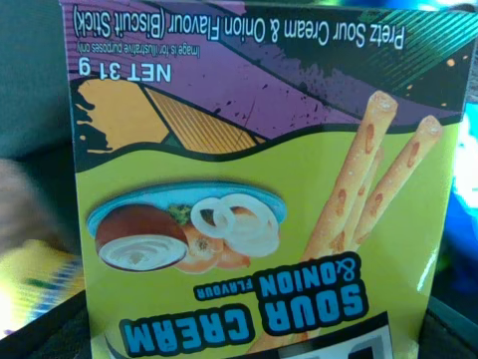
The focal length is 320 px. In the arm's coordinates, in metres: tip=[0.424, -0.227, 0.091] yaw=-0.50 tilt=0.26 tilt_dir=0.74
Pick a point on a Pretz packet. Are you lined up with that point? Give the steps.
Pretz packet: at (267, 114)
Spot straight below the gripper: (248, 294)
Error right in the picture ≈ 0.001 m
Error up in the picture ≈ 0.052 m
Picture right, in the arm's axes = (cos(yaw), sin(yaw)) = (cos(-0.50), sin(-0.50)) = (0.878, -0.479)
Picture up, in the arm's axes = (-sin(yaw), cos(yaw)) = (0.479, 0.878)
Move = error right * picture right + error up * picture up = 0.001 * (0.878, -0.479) + 0.052 * (0.479, 0.878) = (0.026, 0.045) m
Target = tip + move = (0.424, -0.227) + (0.026, 0.045) = (0.450, -0.182) m
Distance to move = sqrt(0.026^2 + 0.045^2) = 0.052 m
Lined up (within 0.02 m)? 0.052 >= 0.02, so no
